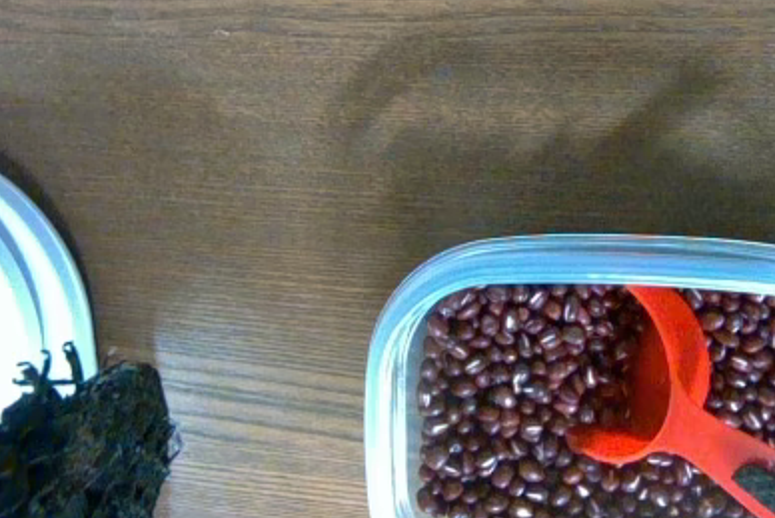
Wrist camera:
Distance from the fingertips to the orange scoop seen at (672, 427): 11.0 centimeters.
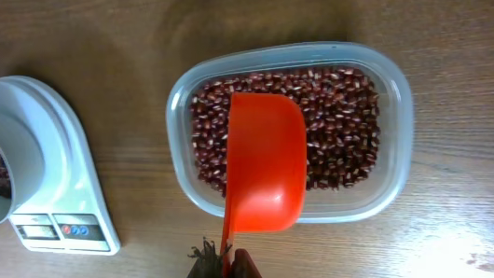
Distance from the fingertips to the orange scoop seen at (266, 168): 3.2 centimeters.
